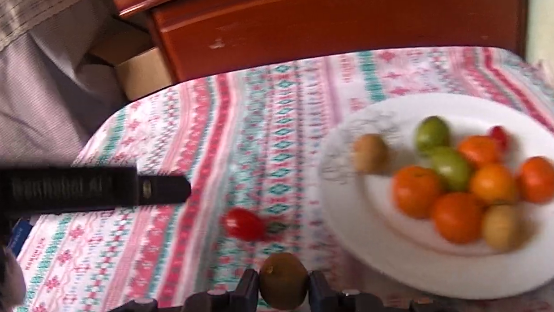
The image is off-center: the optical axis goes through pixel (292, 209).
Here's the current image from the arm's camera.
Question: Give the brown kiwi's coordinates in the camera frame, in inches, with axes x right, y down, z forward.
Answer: 0.0, 1.4, 5.2

